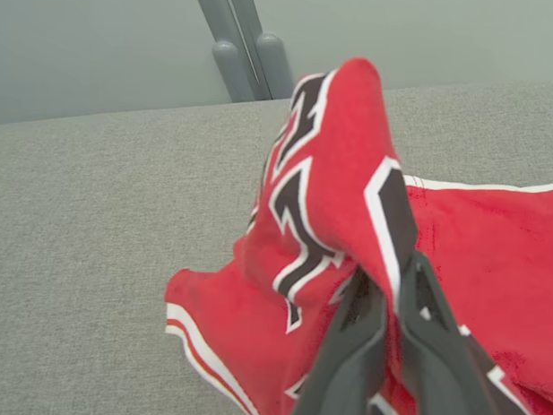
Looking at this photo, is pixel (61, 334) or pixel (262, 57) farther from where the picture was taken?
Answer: That's pixel (262, 57).
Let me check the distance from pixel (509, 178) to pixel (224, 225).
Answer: ~8.6 inches
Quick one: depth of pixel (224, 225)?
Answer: Its depth is about 13.2 inches.
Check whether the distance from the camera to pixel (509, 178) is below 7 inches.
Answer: no
